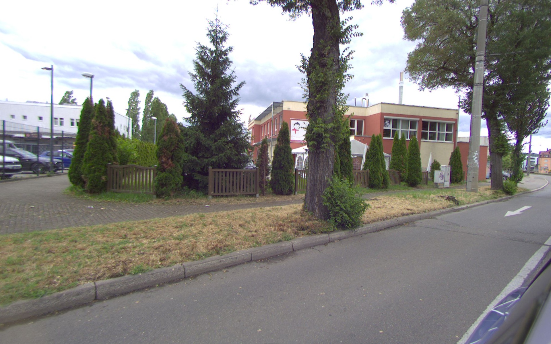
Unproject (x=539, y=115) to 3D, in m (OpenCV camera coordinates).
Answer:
(20.15, -3.84, 21.40)

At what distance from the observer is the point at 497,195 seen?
50.7ft

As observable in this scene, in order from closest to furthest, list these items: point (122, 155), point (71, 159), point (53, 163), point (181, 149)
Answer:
1. point (181, 149)
2. point (71, 159)
3. point (122, 155)
4. point (53, 163)

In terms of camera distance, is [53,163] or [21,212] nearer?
[21,212]

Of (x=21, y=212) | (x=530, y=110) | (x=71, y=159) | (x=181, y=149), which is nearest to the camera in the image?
(x=21, y=212)

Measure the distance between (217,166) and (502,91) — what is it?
57.9 ft

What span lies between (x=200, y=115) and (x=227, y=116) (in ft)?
3.60

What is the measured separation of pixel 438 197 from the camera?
11.9 metres

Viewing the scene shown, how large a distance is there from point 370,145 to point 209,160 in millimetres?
9949

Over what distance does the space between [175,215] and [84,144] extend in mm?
6245

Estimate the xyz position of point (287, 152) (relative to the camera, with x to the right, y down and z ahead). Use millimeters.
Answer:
(652, -653, 11858)

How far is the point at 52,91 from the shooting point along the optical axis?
16.3m

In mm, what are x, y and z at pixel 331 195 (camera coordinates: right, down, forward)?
(1363, 576, 6457)

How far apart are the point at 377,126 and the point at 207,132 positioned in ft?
65.3

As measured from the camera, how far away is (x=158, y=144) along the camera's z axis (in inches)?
373

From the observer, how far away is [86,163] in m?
9.98

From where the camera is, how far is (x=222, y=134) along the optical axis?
37.4 feet

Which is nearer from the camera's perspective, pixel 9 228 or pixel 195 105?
pixel 9 228

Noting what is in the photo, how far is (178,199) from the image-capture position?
9324 millimetres

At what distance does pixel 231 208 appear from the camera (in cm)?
840

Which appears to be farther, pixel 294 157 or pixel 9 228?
pixel 294 157

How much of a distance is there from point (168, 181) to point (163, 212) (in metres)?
1.77

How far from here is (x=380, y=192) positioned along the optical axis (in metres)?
14.9
